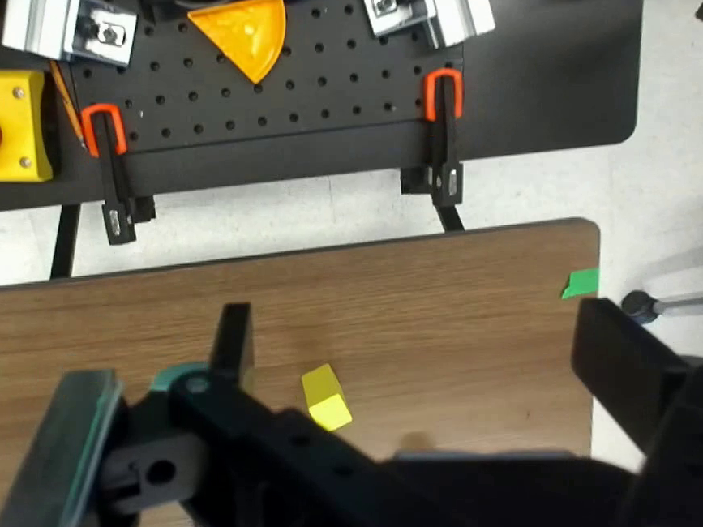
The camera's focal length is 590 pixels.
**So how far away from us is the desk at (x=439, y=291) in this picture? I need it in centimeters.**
57.4

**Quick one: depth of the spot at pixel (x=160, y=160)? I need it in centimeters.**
47.5

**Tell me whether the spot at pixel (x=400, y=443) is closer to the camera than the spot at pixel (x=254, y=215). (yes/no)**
Yes

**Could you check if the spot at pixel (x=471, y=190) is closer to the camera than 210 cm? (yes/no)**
Yes

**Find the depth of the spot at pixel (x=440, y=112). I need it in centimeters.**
48.3

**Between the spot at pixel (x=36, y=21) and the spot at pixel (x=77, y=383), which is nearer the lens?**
spot at pixel (x=77, y=383)

